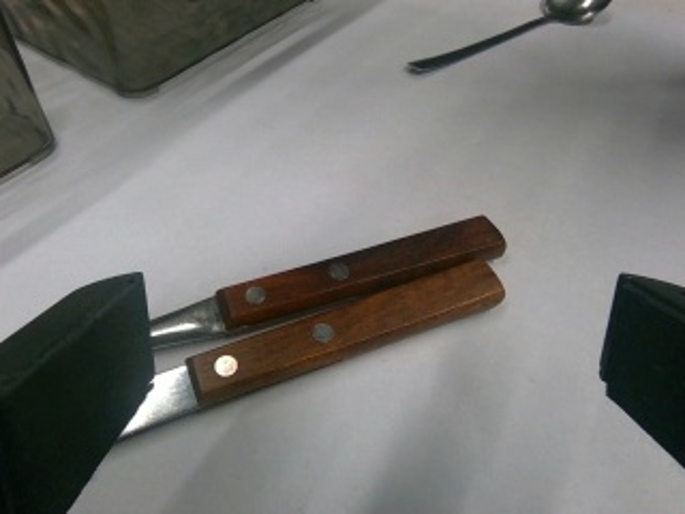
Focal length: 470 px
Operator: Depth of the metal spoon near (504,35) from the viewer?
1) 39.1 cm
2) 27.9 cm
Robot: 2
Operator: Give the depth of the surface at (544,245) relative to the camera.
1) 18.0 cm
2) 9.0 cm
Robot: 1
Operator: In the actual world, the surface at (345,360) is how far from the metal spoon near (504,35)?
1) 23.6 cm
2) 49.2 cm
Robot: 1
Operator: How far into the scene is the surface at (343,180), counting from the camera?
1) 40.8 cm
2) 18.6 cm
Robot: 2
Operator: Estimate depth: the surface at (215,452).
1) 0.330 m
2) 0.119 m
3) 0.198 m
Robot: 2
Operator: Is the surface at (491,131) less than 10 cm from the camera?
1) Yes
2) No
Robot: 2
